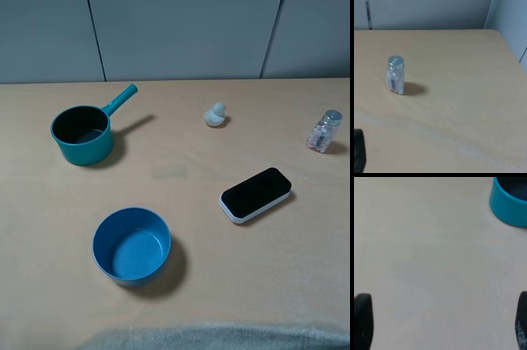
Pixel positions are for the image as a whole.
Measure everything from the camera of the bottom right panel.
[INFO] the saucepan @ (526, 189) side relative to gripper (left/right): right
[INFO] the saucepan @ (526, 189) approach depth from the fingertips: 39.5 centimeters
